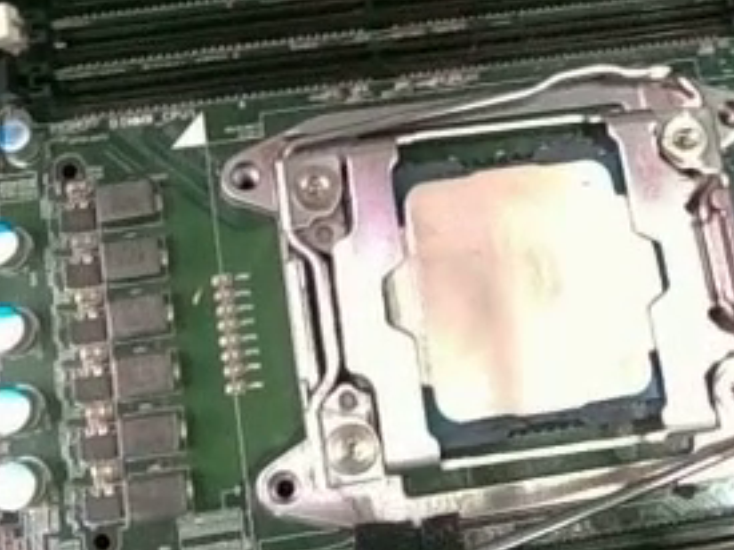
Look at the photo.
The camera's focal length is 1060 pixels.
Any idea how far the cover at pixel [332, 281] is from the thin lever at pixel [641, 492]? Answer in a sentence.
The segment joining the cover at pixel [332, 281] and the thin lever at pixel [641, 492] has a length of 65mm.
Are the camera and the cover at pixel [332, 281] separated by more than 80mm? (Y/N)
Y
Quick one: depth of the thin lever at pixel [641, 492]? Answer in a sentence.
Judging by eye, the thin lever at pixel [641, 492] is 191mm from the camera.
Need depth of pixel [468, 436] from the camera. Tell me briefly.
Along the camera's viewing axis, pixel [468, 436] is 189mm out.
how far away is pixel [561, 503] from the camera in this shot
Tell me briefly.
Along the camera's viewing axis, pixel [561, 503] is 189mm out.
